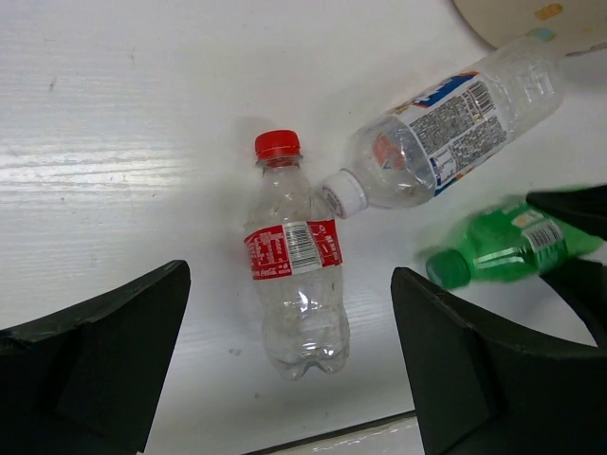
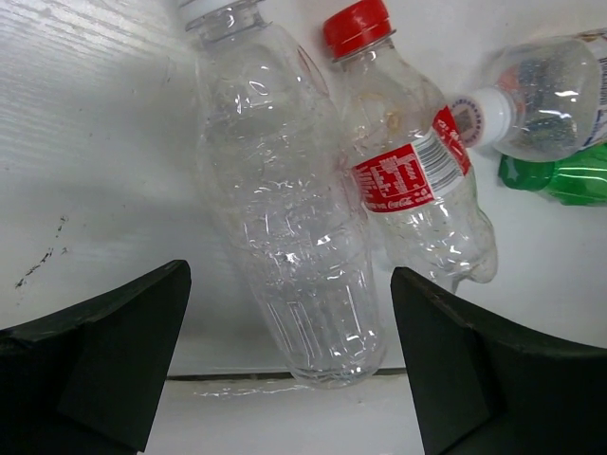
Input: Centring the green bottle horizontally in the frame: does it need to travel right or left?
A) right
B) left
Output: B)
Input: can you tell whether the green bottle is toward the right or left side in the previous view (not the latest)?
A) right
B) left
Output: A)
